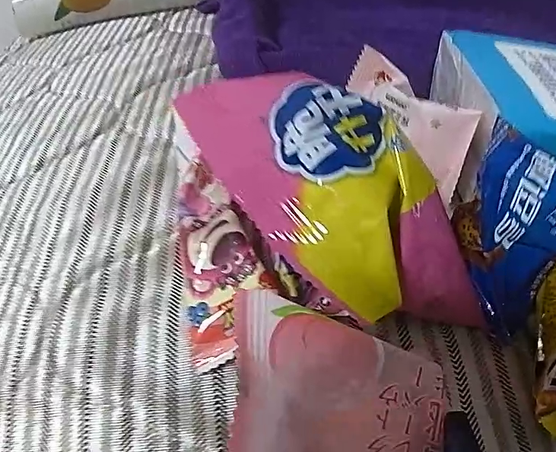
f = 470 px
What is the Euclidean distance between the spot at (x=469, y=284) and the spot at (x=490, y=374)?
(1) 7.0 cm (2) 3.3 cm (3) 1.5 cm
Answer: 2
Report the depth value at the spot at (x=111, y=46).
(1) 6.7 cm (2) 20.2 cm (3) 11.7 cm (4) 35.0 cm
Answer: 4
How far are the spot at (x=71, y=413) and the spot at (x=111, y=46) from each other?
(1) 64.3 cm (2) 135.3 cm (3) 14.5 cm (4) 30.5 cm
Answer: 4
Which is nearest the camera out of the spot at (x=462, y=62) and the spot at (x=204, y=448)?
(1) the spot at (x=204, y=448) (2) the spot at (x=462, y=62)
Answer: 1
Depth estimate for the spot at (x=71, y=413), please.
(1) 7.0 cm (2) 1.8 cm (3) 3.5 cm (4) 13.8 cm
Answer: 4
